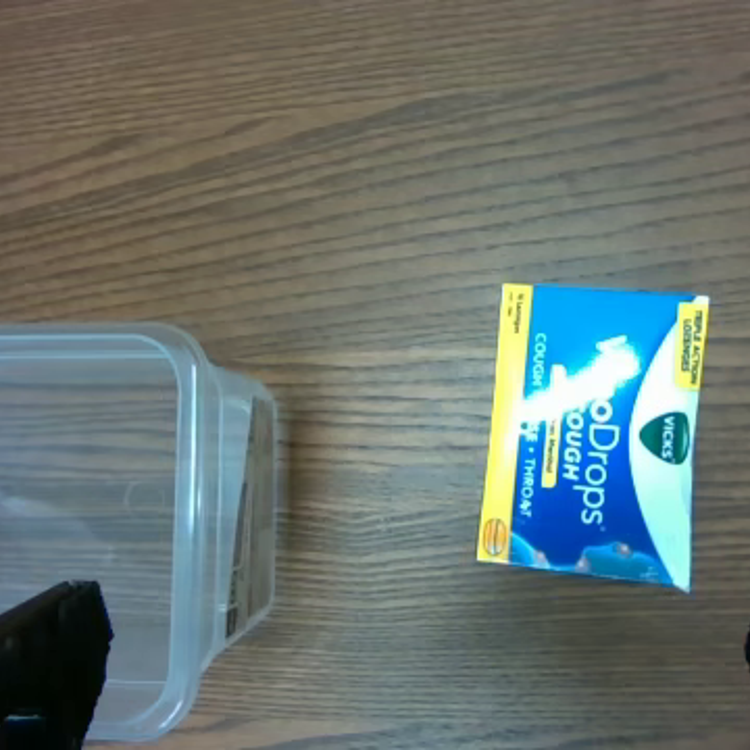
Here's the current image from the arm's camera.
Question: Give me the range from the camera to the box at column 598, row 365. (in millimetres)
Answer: 265 millimetres

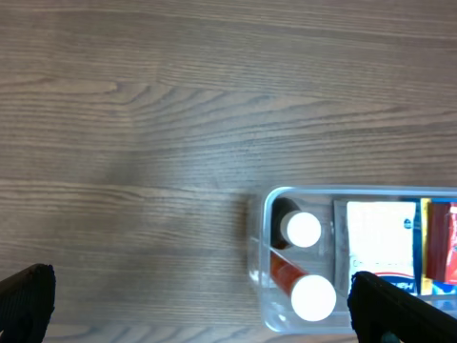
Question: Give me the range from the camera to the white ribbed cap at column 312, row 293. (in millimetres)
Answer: 233 millimetres

